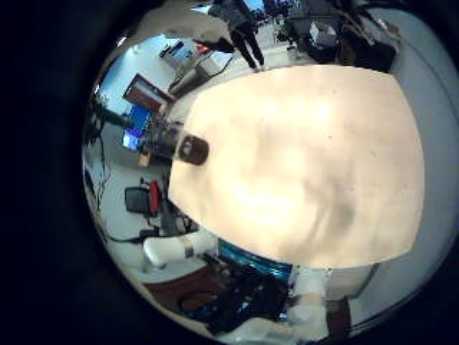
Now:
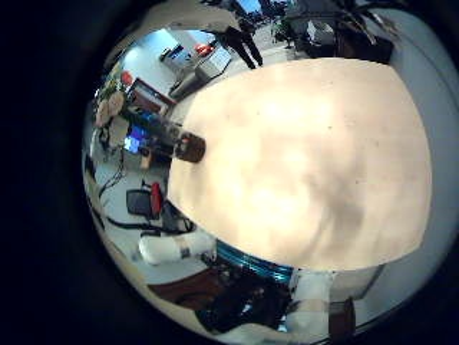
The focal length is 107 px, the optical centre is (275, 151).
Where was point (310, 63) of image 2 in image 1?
[311, 70]
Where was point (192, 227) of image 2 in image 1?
[191, 225]
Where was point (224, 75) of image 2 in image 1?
[225, 73]
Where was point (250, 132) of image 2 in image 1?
[252, 137]
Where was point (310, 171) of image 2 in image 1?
[309, 176]
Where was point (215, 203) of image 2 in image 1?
[218, 204]
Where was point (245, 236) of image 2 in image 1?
[247, 235]
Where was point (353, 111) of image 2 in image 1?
[351, 120]
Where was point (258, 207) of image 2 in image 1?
[260, 208]
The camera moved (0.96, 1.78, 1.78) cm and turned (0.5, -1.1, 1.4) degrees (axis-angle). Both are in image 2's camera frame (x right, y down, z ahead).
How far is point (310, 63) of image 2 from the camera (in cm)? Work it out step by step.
In image 1: (311, 70)
Lens distortion: too large to triangulate
Depth ≈ 36.2 cm
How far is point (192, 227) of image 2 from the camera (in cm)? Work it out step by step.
In image 1: (191, 225)
Lens distortion: too large to triangulate
Depth ≈ 102.4 cm
